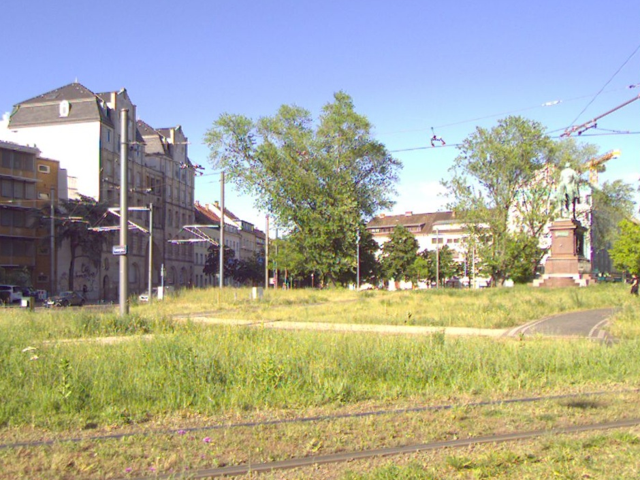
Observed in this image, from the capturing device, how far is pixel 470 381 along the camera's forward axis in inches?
386

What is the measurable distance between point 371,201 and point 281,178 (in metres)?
11.0

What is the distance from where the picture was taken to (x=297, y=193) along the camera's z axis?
240 feet

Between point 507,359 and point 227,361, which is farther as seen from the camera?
point 507,359

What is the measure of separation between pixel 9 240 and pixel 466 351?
219 ft

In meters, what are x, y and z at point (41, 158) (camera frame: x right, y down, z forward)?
(-32.02, -9.26, 73.88)

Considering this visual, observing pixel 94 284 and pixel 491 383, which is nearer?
pixel 491 383

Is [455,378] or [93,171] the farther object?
[93,171]

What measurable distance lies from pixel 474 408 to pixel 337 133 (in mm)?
64862

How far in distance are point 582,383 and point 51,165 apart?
74.1m

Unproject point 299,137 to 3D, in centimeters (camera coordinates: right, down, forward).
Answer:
(-218, -954, 6635)

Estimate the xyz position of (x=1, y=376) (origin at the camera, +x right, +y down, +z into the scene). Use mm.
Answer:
(-4160, 1719, 8187)

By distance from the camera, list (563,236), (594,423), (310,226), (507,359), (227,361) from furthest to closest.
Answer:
(310,226) → (563,236) → (507,359) → (227,361) → (594,423)

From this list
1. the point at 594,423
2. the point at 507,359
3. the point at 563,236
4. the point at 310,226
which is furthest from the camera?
the point at 310,226

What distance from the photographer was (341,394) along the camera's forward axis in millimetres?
8631

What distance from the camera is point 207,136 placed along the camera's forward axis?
71384 mm

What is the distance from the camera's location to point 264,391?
801 centimetres

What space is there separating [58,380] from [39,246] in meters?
73.4

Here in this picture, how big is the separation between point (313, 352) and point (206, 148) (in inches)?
2386

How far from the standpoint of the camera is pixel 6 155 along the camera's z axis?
2716 inches

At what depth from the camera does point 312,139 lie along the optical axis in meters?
66.8

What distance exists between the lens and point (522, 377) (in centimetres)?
1049

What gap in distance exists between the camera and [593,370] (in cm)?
1165
